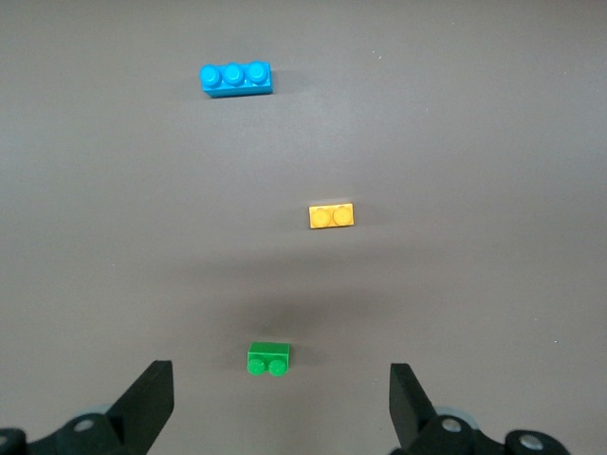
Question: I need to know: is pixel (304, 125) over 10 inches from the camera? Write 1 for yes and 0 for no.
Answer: 1

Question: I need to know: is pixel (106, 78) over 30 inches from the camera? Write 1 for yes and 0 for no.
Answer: 0

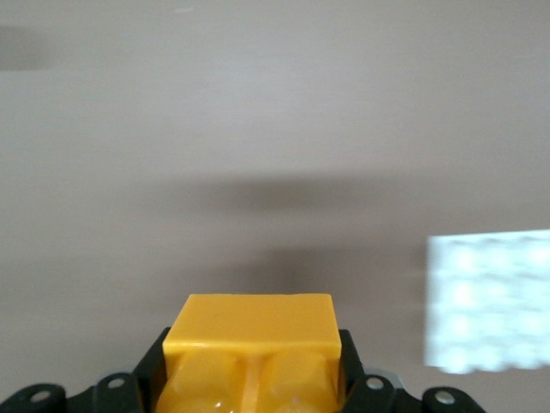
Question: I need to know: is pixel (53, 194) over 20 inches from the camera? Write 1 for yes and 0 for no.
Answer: 0

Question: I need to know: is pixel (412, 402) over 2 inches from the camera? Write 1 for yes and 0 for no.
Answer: 1

